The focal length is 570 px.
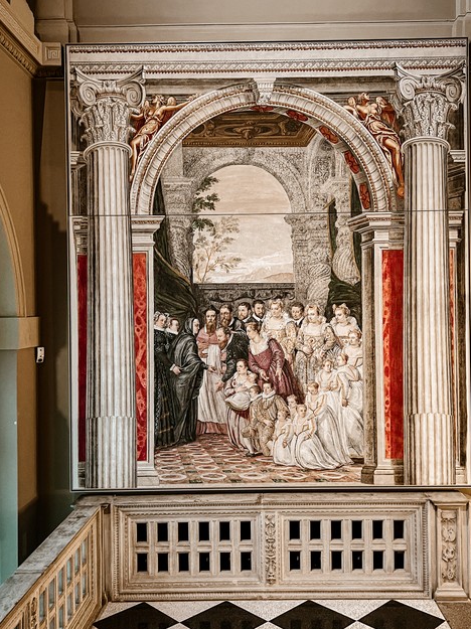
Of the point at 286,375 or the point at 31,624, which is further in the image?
the point at 286,375

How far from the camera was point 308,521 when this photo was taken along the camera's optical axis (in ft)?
12.6

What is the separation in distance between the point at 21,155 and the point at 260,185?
160cm

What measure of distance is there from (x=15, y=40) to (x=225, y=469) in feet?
10.1

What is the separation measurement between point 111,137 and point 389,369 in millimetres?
2494

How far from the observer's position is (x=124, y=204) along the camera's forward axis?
12.8 feet

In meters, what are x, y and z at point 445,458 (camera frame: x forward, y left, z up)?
(3.87, -1.44, -0.99)

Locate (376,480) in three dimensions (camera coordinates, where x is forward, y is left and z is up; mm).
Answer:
(3896, -970, -1138)

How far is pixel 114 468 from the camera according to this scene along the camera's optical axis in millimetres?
3928

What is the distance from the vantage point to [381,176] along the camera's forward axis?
12.8 ft

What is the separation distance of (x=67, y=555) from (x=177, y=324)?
1.55 meters

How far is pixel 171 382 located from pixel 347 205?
172 centimetres

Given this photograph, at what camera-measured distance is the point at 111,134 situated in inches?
154

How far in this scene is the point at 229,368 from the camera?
3928 mm

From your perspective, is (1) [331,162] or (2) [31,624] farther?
(1) [331,162]

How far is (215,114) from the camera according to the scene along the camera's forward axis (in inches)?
154

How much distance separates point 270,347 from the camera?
12.9 feet

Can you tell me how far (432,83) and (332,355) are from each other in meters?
2.00

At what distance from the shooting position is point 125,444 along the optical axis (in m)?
3.93

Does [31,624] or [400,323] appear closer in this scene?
[31,624]

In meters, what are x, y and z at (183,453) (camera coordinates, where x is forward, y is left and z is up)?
(3.93, 0.35, -0.95)
